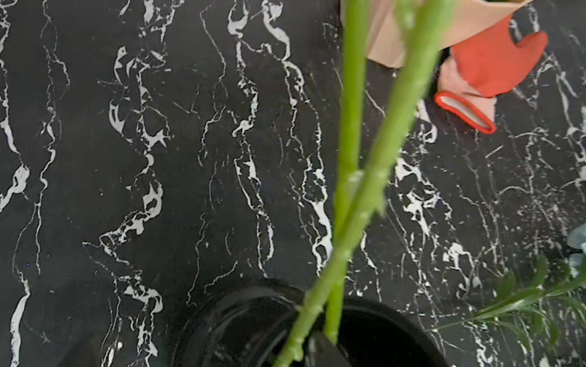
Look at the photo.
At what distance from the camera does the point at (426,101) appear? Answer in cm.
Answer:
43 cm
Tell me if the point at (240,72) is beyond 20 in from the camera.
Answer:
No
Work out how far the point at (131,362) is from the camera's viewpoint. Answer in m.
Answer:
0.27 m
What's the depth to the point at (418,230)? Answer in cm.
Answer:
39 cm
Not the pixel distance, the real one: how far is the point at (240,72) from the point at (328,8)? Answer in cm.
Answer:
13 cm
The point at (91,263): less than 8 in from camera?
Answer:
No
